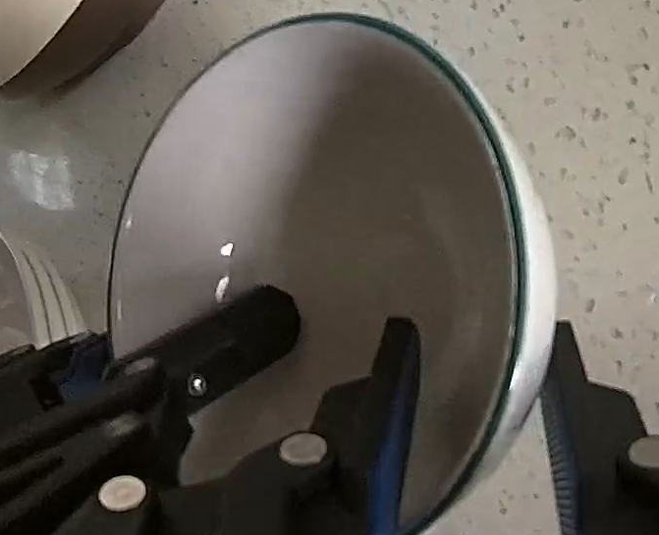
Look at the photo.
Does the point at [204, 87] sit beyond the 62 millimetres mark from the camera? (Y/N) Y.
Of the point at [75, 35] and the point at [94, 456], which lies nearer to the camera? The point at [94, 456].
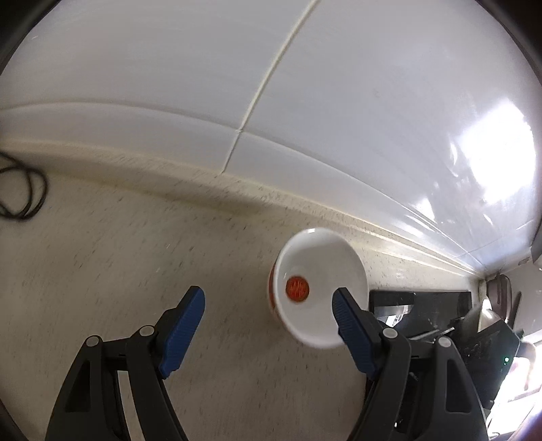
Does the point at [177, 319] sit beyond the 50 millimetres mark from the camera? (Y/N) Y.
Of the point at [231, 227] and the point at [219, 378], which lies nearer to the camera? The point at [219, 378].
